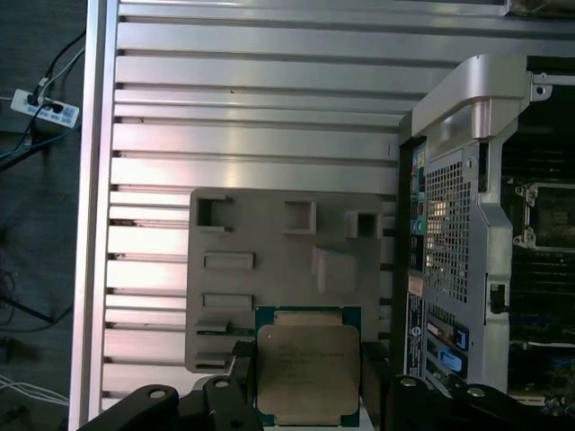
depth check: the grey plastic tray at pixel (270,270) vs the cpu at pixel (307,378), which is farther
Options: the cpu | the grey plastic tray
the grey plastic tray
Give the 3D distance separating the grey plastic tray at pixel (270,270) and the cpu at pixel (307,378).
Options: 13.9 cm | 25.7 cm
25.7 cm
If I drew a straight line from point (64,241) to point (244,136), how long would it be?
Options: 109.3 cm | 173.8 cm
109.3 cm
how far between point (76,318) and point (426,401)
Options: 77.2 cm | 41.6 cm | 22.4 cm | 12.1 cm
41.6 cm
whats closer to the camera point (64,241) or point (76,318)
Options: point (76,318) | point (64,241)
point (76,318)
